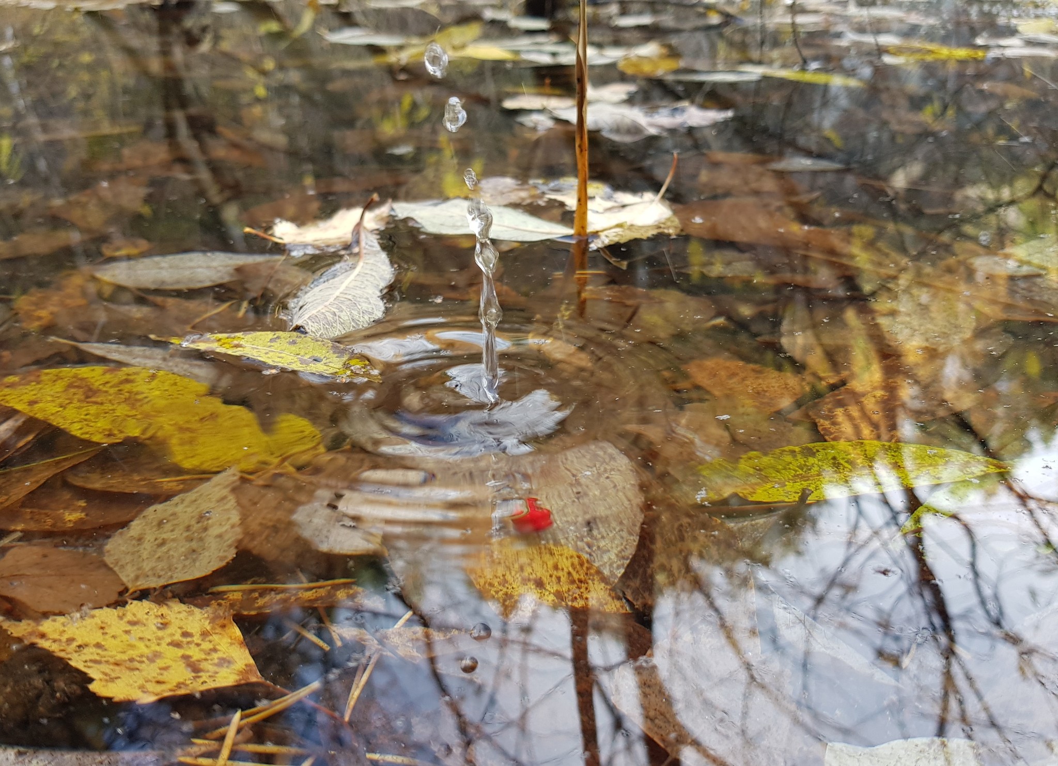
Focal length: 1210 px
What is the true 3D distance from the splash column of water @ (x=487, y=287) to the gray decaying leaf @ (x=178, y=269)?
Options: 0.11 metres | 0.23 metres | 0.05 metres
0.11 metres
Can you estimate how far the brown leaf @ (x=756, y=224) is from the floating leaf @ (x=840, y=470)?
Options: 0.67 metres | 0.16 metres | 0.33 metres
0.16 metres
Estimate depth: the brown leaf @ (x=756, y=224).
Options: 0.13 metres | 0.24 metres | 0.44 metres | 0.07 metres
0.44 metres
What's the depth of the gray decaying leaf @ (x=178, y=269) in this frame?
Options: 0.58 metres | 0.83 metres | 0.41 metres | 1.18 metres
0.41 metres
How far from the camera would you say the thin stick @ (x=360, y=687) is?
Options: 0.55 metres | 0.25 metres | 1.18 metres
0.25 metres
